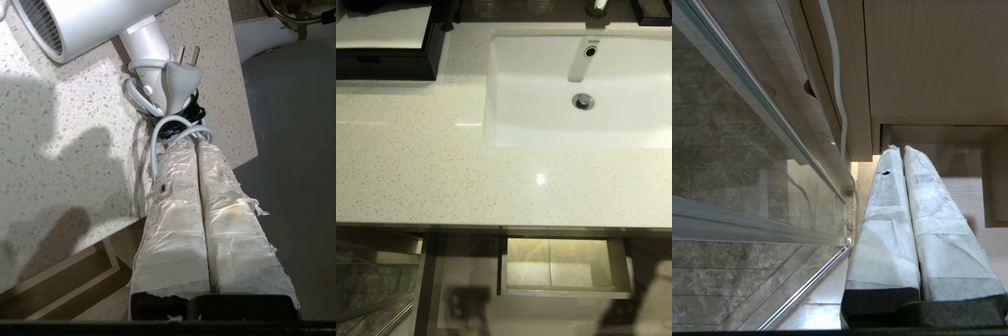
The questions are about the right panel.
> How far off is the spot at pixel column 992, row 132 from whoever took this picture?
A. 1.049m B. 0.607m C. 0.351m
B.
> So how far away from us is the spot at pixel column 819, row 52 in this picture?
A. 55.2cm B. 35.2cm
B.
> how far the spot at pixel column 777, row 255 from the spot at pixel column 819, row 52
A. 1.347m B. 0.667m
B.
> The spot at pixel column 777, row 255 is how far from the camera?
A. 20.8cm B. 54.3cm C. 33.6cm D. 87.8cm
D.
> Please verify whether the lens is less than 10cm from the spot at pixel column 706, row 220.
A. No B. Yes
A.
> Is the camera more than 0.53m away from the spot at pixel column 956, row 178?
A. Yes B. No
A.
